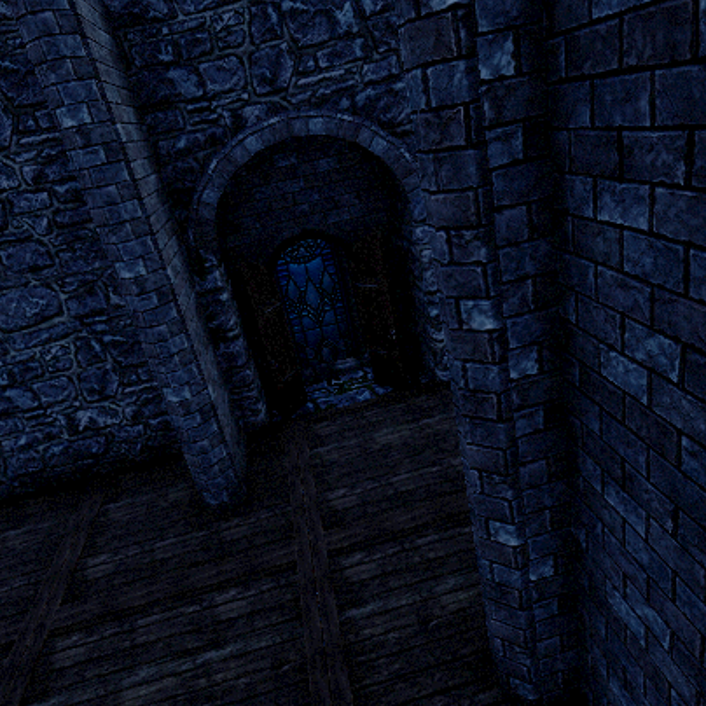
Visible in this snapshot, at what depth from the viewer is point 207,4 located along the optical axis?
22.0 feet

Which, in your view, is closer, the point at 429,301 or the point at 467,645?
the point at 467,645

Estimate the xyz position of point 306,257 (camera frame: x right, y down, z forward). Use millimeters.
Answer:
(-897, -1855, 11003)

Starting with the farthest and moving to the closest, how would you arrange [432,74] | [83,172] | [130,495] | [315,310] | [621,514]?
[315,310]
[130,495]
[83,172]
[621,514]
[432,74]

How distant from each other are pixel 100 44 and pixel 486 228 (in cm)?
511

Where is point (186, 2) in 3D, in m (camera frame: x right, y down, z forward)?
(-1.96, -4.12, 6.68)

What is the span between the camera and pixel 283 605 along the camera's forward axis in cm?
554

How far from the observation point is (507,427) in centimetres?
319

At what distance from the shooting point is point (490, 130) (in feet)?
8.41

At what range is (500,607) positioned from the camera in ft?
12.7

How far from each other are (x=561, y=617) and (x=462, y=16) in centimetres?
369

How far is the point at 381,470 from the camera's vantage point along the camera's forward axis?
7263 mm

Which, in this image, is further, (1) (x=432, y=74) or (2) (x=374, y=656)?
(2) (x=374, y=656)

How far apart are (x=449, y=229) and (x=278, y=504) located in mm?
5155

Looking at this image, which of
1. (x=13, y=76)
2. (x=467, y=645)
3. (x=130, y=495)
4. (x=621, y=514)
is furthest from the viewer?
(x=130, y=495)

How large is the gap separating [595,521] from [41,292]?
24.0 feet

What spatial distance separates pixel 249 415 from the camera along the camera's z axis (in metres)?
8.44

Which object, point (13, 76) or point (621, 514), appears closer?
point (621, 514)

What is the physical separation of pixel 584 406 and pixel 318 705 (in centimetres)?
334

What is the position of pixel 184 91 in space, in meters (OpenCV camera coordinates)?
(-2.08, -3.23, 7.00)

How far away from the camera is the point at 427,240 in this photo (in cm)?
792

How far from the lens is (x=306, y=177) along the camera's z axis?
824 cm

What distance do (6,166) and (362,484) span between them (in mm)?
5928
